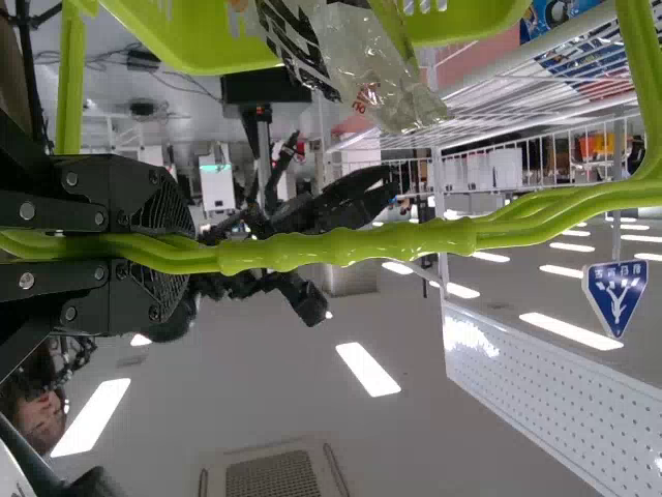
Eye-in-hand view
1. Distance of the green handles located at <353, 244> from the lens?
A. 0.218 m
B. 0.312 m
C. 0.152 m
C
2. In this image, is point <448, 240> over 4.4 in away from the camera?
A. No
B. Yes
B
